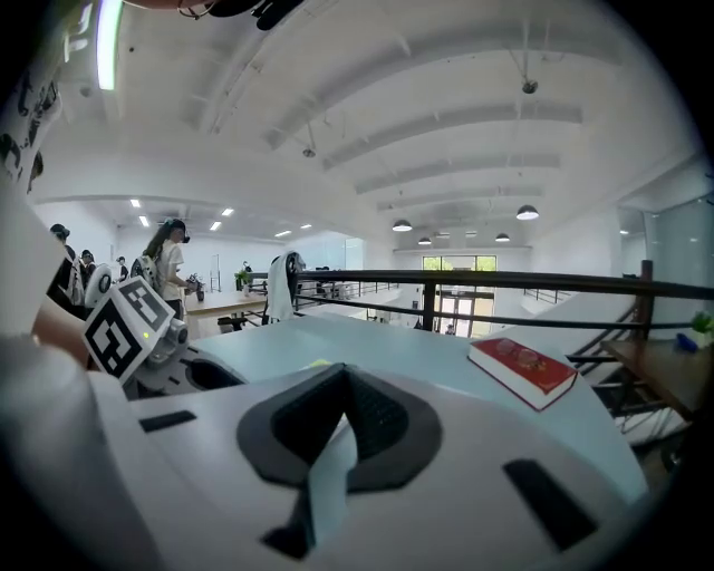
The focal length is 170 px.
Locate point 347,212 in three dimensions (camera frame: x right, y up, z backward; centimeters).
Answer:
(-6.9, 200.7, -454.4)

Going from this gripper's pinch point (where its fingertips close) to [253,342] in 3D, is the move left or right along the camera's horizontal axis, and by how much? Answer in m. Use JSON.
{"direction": "left", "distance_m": 0.360}

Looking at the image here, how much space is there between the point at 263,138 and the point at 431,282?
146.61 inches

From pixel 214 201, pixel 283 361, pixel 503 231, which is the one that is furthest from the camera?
pixel 503 231

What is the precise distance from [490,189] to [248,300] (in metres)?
6.096

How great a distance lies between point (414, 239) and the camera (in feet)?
19.822

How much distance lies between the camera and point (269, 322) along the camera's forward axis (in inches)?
45.17

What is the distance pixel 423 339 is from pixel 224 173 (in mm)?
3703

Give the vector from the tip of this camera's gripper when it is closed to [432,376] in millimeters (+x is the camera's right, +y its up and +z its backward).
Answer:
(216, -183, -267)

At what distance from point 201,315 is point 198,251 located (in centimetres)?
523.0

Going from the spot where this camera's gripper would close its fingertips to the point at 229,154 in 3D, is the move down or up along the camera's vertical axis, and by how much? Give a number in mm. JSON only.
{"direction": "up", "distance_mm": 2437}

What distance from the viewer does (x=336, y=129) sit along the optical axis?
2.496 m

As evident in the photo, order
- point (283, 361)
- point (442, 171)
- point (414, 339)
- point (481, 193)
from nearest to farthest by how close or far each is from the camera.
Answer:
point (283, 361), point (414, 339), point (442, 171), point (481, 193)

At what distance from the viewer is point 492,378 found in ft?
1.038

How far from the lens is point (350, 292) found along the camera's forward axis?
5.187 metres

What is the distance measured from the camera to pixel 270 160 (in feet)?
9.187

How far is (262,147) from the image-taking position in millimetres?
2500

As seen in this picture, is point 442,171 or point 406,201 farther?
point 406,201

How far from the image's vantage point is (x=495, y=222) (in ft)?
14.857

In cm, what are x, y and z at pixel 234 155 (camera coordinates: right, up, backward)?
(-214.7, 239.6, -233.5)

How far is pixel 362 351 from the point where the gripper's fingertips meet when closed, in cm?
46.1

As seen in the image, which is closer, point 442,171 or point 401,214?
point 442,171

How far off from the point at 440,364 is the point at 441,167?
15.372 ft

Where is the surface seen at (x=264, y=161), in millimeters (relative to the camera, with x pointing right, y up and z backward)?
(-1719, 2485, -2770)

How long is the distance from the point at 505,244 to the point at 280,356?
6.981 m

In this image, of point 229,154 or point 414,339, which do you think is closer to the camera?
point 414,339

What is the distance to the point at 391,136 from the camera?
2.626 meters
